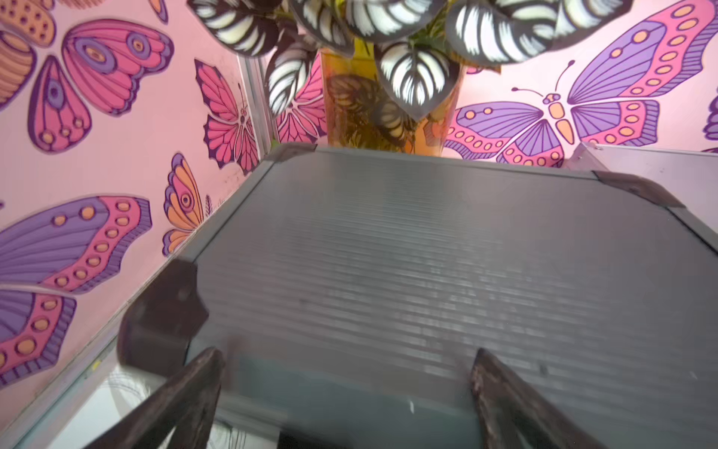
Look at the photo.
I need to know: is the large ribbed case at (427, 272) over 20 centimeters from the camera?

no

which is nearer, pixel (385, 235) or pixel (75, 100)

pixel (385, 235)

What's the z-distance of pixel (561, 256) from the camera (centimeters)?

14.8 centimeters

what depth is pixel (463, 117) at
I need it in centimeters.

39.9 centimeters

